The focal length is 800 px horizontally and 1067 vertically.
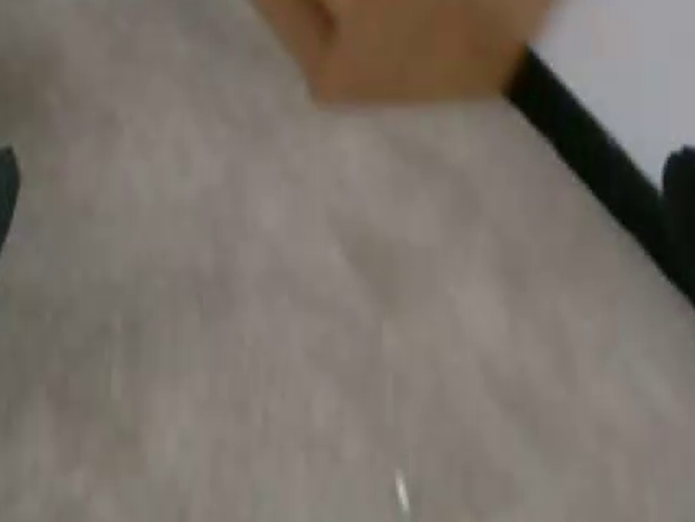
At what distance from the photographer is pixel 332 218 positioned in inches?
23.09

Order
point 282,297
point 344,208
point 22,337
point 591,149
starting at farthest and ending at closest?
point 591,149 → point 344,208 → point 282,297 → point 22,337

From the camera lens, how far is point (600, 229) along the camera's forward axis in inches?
32.61

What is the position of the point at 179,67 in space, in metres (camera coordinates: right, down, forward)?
(-0.129, -0.111, 0.596)

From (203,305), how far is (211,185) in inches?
3.64

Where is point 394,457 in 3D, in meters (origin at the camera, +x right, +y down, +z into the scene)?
(0.026, 0.084, 0.471)

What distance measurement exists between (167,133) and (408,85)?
0.287 m

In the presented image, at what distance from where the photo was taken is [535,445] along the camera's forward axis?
1.811 feet

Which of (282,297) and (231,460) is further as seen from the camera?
(282,297)

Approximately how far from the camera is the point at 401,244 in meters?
0.614

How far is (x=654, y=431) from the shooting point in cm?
64.8

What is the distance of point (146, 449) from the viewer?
380 millimetres

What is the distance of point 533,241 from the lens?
0.736 metres

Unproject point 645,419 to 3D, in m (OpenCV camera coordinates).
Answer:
(0.229, 0.091, 0.649)

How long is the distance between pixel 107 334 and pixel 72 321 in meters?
0.019

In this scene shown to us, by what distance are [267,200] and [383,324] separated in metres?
0.103

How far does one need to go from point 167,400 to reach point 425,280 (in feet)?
0.824

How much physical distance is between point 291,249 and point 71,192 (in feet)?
0.495

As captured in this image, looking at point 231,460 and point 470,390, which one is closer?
point 231,460

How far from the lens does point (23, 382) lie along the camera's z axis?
36.4 cm

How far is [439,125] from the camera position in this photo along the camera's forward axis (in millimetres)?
780

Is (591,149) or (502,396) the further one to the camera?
(591,149)

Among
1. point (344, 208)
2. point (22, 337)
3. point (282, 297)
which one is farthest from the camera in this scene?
point (344, 208)
